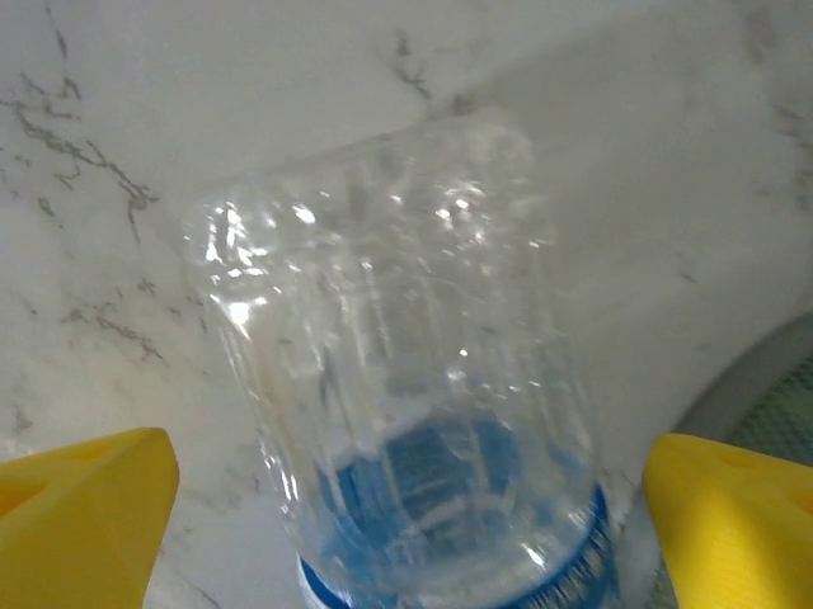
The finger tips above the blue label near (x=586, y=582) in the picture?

Yes.

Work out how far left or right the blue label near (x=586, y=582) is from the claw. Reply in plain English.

The side-to-side move that centers the gripper on the blue label near (x=586, y=582) is 3 cm right.

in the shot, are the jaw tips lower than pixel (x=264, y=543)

No.

